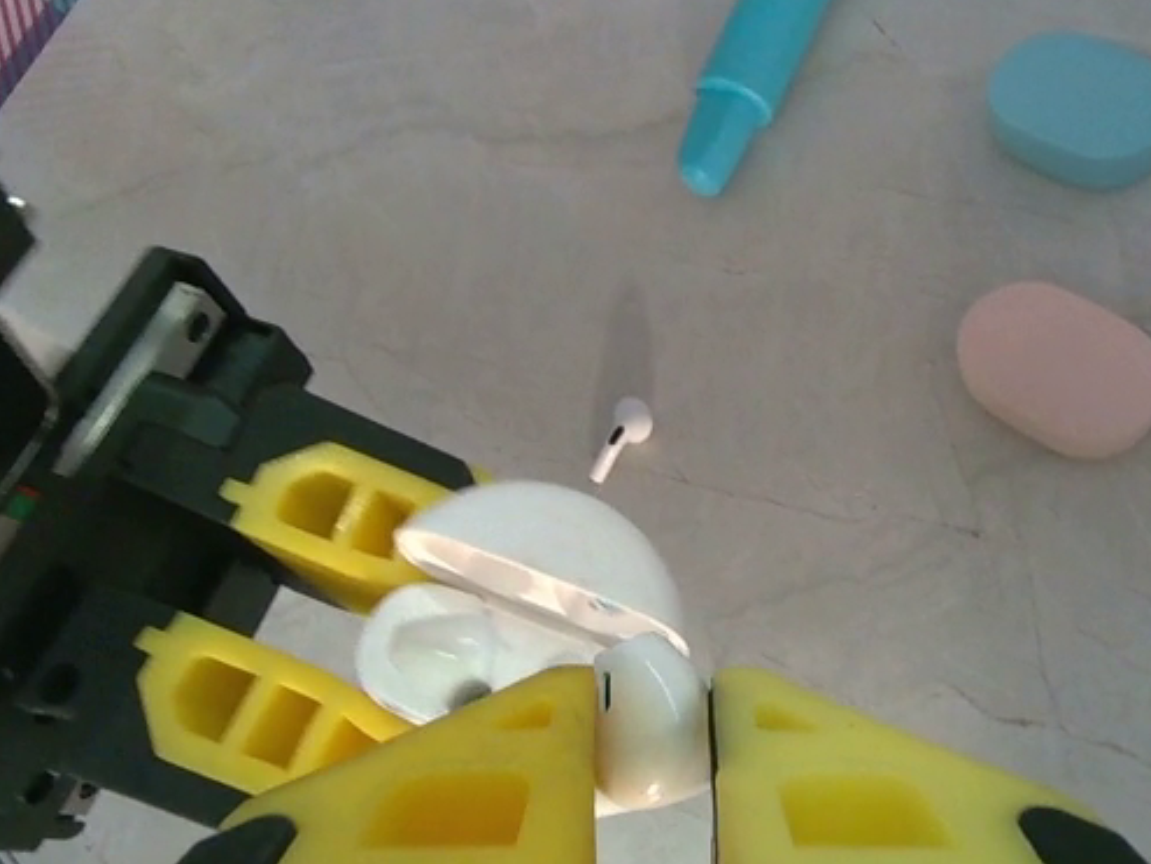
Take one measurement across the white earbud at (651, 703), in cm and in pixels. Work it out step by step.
Physical span ≈ 1.6 cm
Edge pixels: (649, 634), (654, 806)
Apparent span = sqrt((654 - 649)^2 + (806 - 634)^2) = 172 px
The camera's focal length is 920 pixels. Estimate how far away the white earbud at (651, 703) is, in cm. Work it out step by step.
Distance = focal length * physical span / apparent span = 920 * 1.6 / 172 = 8.6 cm
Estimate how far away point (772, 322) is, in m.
0.327
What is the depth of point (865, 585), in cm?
28.3
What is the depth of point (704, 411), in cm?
32.4
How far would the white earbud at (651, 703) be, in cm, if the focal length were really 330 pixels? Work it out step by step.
Distance = focal length * physical span / apparent span = 330 * 1.6 / 172 = 3.1 cm
